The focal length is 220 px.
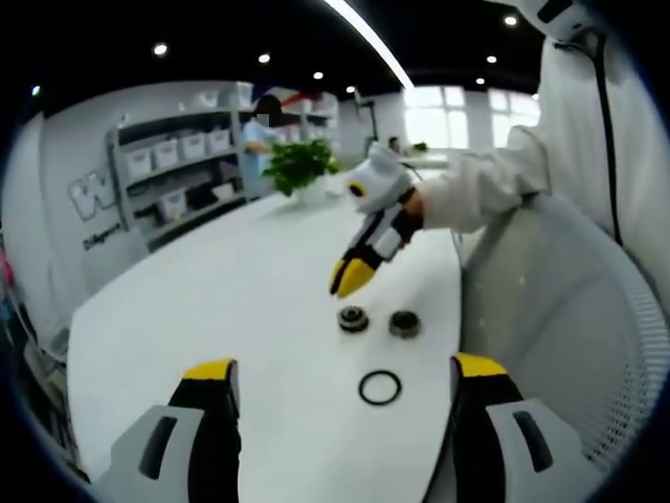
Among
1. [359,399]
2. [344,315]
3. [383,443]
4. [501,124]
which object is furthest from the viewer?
[501,124]

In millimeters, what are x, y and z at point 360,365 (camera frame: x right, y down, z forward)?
(25, 129, 244)

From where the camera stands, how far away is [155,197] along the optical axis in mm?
1816

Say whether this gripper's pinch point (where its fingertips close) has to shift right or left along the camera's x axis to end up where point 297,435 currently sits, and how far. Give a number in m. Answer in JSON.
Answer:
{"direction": "left", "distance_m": 0.046}

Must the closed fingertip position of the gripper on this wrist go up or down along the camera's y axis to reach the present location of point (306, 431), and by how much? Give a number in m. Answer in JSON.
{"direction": "down", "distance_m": 0.117}

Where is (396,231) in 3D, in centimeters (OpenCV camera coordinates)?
(6.7, -3.1, 25.8)

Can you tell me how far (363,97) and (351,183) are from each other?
18.865 ft

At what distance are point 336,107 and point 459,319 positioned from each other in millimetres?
5091

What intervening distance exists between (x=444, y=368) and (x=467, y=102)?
5.60m

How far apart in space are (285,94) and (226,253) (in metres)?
3.96

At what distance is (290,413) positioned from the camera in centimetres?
19.2

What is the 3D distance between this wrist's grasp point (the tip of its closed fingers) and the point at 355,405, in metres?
0.13

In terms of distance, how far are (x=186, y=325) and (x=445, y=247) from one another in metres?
0.57

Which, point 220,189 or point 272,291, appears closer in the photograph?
point 272,291

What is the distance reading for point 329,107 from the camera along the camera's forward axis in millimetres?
3888

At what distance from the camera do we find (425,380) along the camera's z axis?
8.21 inches

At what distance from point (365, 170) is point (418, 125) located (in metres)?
5.28

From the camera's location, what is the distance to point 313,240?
24.09 inches

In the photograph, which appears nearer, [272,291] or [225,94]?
[272,291]

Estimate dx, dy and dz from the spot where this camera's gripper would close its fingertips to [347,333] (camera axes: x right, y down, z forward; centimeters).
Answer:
(0.6, 4.7, 17.9)

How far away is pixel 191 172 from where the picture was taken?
2.16 m

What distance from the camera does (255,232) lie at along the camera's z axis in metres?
0.77

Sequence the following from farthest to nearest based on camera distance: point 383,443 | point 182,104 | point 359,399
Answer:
point 182,104 > point 359,399 > point 383,443

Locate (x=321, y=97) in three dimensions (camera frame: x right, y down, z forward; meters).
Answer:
(-0.368, -3.229, 3.687)

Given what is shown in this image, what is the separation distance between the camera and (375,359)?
24.9 cm

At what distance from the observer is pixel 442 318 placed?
0.29 metres
